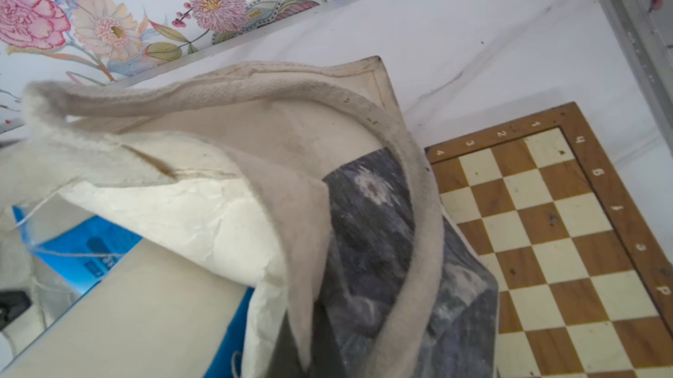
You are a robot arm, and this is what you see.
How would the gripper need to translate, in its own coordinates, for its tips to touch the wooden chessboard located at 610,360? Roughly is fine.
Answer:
199 mm right, 117 mm down, 61 mm forward
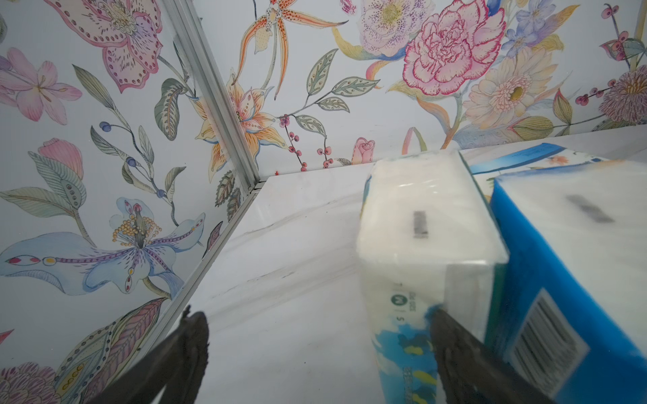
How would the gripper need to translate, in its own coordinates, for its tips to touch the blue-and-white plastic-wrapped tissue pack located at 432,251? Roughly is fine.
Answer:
38 mm right, 37 mm up, 1 mm back
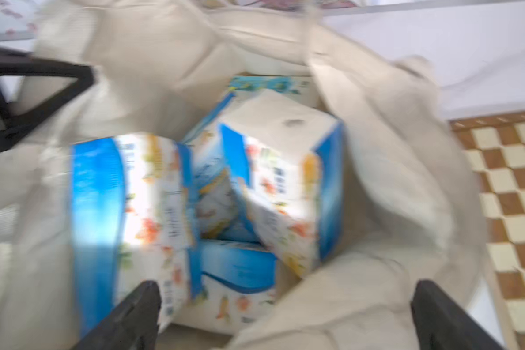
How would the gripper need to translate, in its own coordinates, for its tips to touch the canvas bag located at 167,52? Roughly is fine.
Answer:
118 mm left, 22 mm up, 228 mm forward
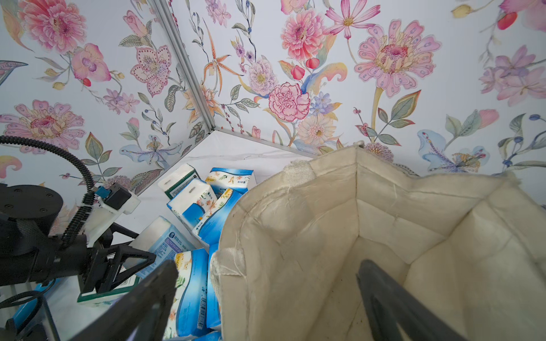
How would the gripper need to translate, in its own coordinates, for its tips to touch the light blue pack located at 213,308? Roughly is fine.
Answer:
93 mm left, 264 mm down, 125 mm forward
